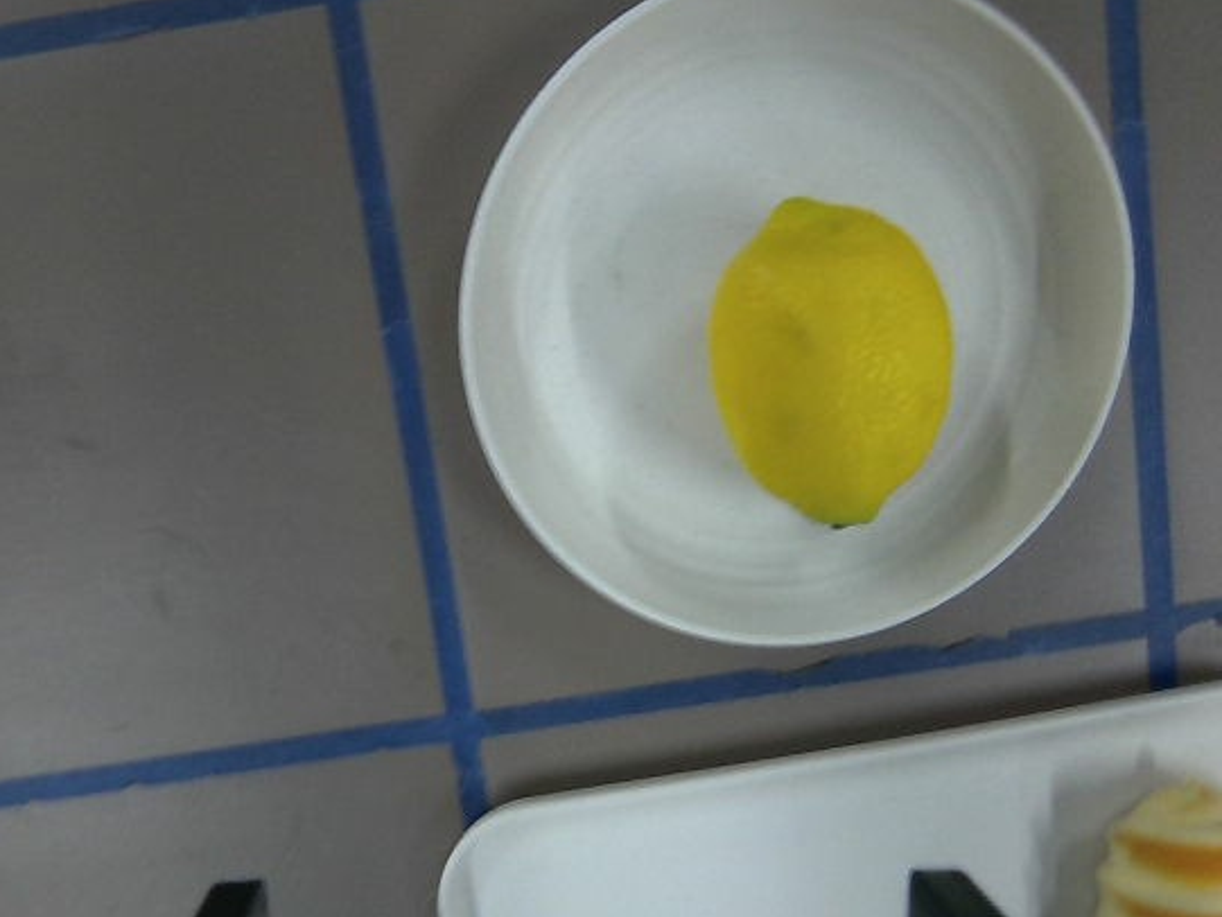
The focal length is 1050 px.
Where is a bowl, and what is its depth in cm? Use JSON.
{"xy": [893, 98], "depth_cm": 31.6}
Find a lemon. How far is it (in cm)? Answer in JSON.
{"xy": [827, 319], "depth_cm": 27.3}
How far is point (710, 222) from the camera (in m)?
0.33
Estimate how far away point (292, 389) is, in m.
0.34
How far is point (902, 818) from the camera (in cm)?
36.1
